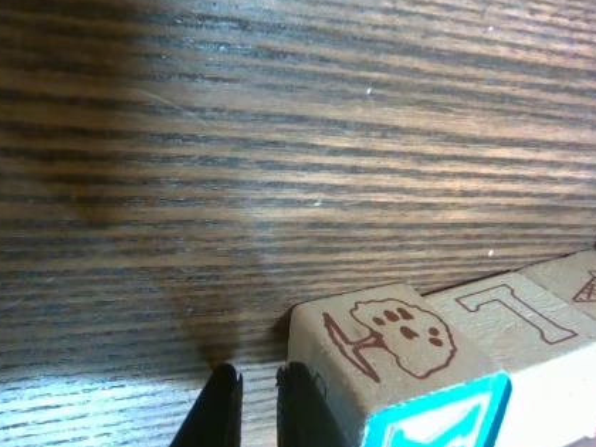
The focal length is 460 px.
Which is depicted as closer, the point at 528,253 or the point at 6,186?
the point at 6,186

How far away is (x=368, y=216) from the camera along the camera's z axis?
95mm

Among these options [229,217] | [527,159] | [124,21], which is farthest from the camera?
[527,159]

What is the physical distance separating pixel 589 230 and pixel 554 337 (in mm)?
45

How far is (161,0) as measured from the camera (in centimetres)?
6.3

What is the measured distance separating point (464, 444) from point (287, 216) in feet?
0.185

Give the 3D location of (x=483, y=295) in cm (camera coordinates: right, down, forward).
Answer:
(4.3, 1.7, 11.3)

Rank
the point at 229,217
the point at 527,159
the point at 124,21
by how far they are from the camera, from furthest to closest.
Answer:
the point at 527,159
the point at 229,217
the point at 124,21

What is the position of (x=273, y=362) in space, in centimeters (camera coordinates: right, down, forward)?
(-0.6, 3.1, 10.2)

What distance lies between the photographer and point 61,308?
75 mm

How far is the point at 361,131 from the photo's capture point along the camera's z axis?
0.086m

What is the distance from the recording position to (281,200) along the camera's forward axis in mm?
85

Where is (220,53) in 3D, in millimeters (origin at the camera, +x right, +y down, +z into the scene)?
(-12, -26, 69)

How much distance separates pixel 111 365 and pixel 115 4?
0.063 metres

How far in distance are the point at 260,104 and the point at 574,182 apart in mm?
86

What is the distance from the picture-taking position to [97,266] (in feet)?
0.246

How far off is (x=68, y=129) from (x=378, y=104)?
5.3cm

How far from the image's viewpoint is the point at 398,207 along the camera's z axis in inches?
3.85

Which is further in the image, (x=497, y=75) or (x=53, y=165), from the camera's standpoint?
(x=497, y=75)

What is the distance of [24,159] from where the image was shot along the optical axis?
6.3 cm

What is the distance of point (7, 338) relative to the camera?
7.3cm

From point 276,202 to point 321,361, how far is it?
0.103 feet
